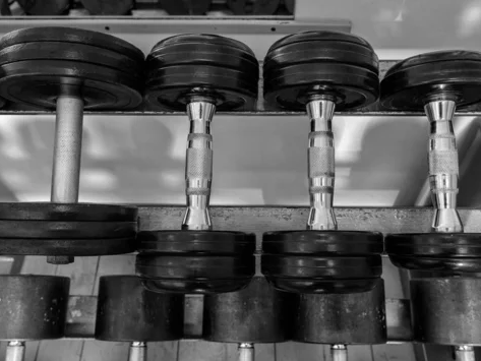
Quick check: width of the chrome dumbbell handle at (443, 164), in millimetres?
31
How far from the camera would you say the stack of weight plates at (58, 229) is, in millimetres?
630
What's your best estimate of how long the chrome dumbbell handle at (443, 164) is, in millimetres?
150
